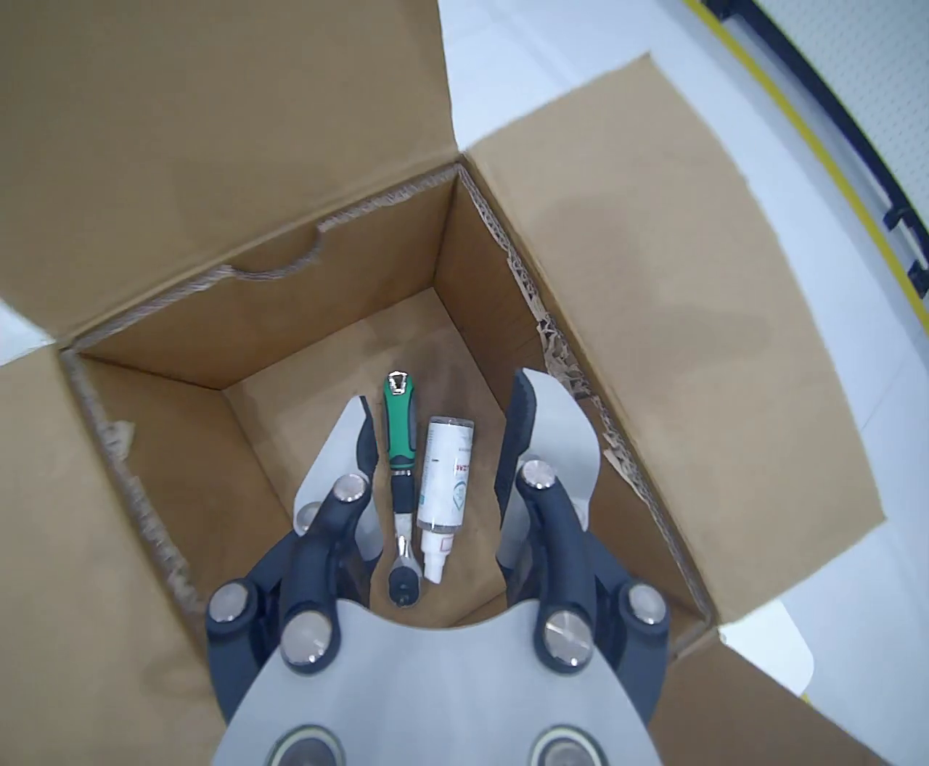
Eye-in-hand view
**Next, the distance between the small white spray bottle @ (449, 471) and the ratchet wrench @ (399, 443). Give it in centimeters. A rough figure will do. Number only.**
5

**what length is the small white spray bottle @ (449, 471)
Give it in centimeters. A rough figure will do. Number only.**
14

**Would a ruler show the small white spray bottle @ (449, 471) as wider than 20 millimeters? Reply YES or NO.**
YES

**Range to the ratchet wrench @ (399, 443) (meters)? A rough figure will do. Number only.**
0.31

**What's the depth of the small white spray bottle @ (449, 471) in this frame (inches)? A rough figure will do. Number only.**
11

